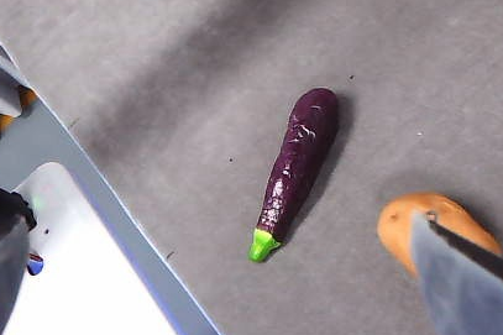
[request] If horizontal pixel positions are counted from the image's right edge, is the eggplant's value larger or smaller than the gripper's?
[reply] Smaller
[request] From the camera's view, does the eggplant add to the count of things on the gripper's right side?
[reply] Yes
